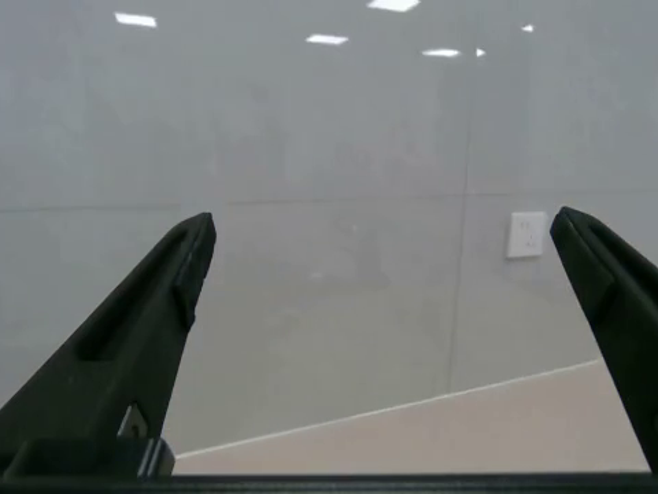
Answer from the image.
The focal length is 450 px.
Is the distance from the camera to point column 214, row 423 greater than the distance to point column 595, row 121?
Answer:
no
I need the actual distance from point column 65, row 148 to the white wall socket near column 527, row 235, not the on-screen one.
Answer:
31.7 inches
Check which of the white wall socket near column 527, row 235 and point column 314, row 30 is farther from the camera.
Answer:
the white wall socket near column 527, row 235
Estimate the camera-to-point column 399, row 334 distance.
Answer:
32.4 inches
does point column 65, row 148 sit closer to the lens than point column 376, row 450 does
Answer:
yes
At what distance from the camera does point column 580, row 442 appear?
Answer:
31.1 inches
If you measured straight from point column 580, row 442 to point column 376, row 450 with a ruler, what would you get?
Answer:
15.2 inches
